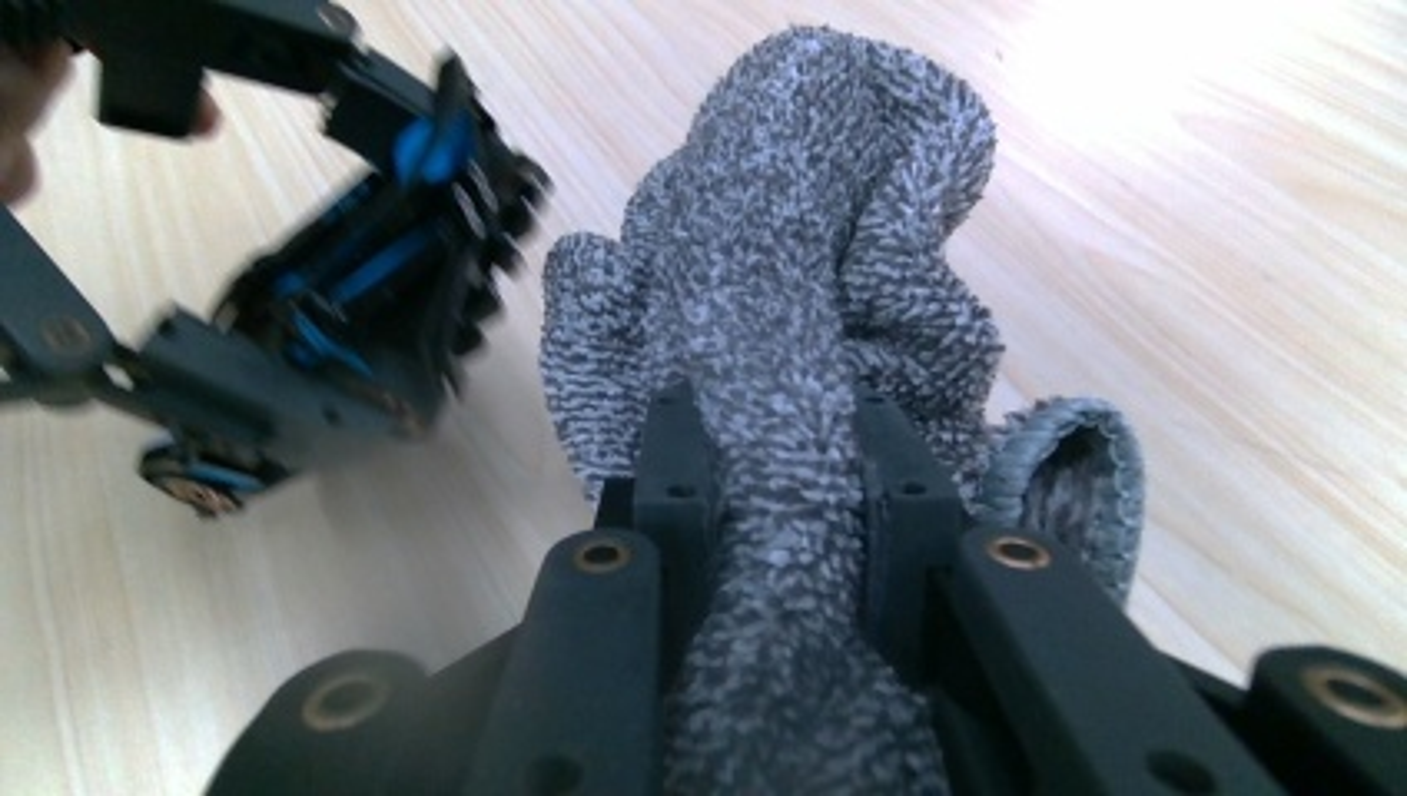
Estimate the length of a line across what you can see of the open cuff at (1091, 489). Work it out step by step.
True size ≈ 2.5 cm
Edge pixels: (1001, 434), (1142, 520)
Size in the image = √((1142 - 1001)² + (520 - 434)²) = 165 px
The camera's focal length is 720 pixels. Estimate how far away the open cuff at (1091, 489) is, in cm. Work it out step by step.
Depth = focal length · true size / size in the image = 720 · 2.5 / 165 = 10.9 cm
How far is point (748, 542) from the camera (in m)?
0.08
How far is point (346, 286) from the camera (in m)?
0.14
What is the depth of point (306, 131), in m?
0.32
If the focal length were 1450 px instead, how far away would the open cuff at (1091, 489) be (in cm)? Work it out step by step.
Depth = focal length · true size / size in the image = 1450 · 2.5 / 165 = 22.0 cm
